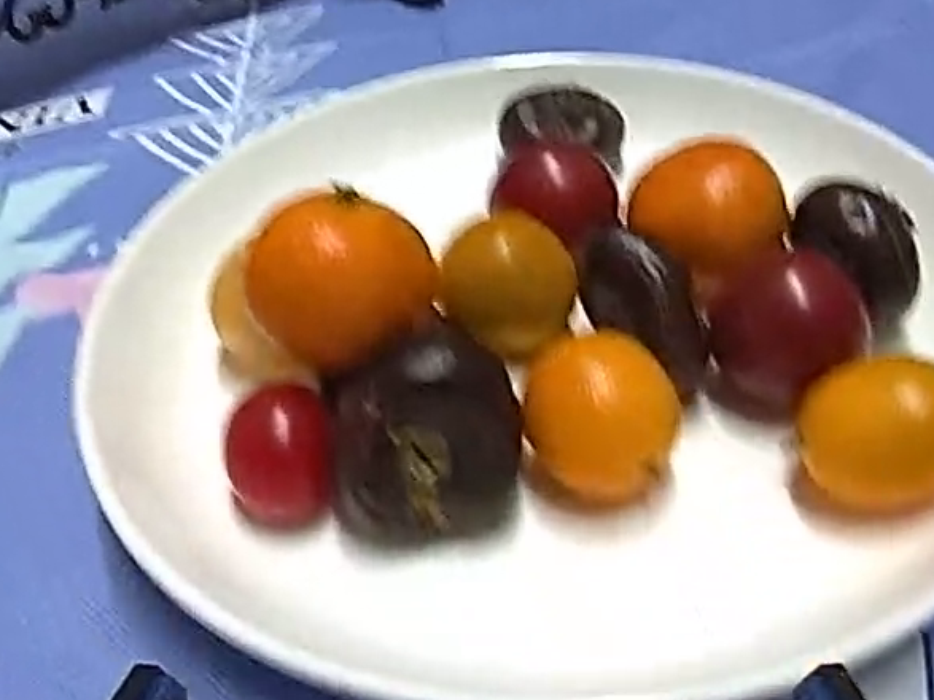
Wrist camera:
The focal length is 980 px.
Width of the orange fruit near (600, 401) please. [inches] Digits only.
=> 1.4
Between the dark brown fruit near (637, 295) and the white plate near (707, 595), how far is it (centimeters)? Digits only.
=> 7.2
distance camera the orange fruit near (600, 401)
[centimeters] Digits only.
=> 20.9
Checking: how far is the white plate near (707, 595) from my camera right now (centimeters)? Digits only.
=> 20.7
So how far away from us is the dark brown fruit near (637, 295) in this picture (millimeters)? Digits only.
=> 228
